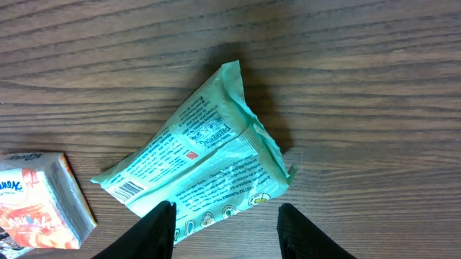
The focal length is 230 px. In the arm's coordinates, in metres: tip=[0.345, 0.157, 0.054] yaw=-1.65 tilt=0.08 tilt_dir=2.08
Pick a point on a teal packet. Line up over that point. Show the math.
Teal packet: pixel (202, 162)
Spot straight below the gripper: (232, 167)
Error right in the picture ≈ -0.017 m
Error up in the picture ≈ 0.001 m
Picture right, in the arm's axes = (cos(yaw), sin(yaw)) = (cos(-1.65), sin(-1.65)) = (-0.079, -0.997)
Picture up, in the arm's axes = (-sin(yaw), cos(yaw)) = (0.997, -0.079)
Move = error right × picture right + error up × picture up = -0.017 × (-0.079, -0.997) + 0.001 × (0.997, -0.079) = (0.002, 0.017) m
Goal = tip + move = (0.345, 0.157) + (0.002, 0.017) = (0.347, 0.174) m
Distance to move = √(0.002² + 0.017²) = 0.017 m
Lined up before the move (within 0.02 m)? 0.017 < 0.02, so yes
